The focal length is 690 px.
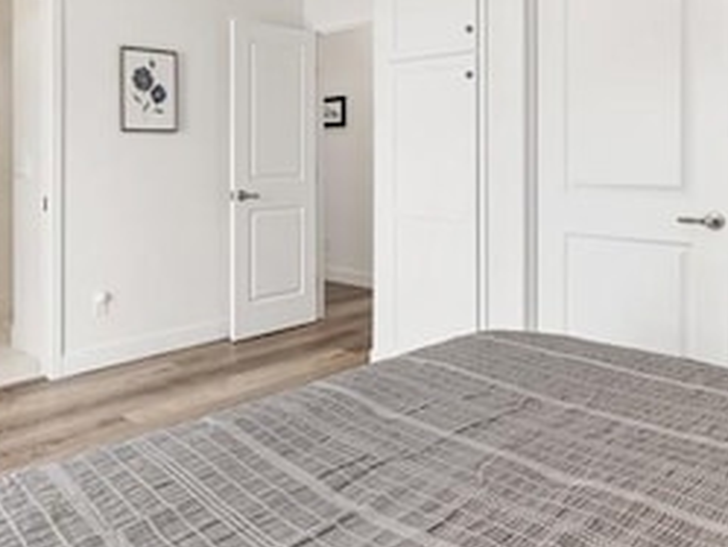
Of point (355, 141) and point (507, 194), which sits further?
point (355, 141)

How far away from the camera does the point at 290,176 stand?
4410 millimetres

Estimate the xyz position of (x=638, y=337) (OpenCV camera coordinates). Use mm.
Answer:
(1040, 217, 3089)

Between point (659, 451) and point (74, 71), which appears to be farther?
point (74, 71)

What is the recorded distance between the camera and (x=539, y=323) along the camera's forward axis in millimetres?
3311

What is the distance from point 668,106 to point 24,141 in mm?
3076

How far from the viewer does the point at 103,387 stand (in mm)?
3325

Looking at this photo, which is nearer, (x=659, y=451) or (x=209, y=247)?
(x=659, y=451)

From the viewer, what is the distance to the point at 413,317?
3669 millimetres

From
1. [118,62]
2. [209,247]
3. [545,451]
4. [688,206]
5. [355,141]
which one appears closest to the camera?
[545,451]

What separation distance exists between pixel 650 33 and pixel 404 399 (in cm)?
209

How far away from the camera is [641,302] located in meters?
3.06

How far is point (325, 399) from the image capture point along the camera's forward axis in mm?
1484

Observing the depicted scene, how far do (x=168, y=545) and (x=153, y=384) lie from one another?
8.50 feet

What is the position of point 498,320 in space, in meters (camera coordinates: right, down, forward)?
(0.56, 0.18, 3.38)

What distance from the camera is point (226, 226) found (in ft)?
13.6

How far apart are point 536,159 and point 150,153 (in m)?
1.99

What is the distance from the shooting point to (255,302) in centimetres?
430

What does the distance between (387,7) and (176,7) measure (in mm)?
1201

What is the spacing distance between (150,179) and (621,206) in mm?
2317

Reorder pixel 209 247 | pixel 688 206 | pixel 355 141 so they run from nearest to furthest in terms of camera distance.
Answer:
pixel 688 206
pixel 209 247
pixel 355 141

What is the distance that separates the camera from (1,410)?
297cm

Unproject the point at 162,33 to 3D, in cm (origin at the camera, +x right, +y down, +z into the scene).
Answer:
(-115, -136, 361)
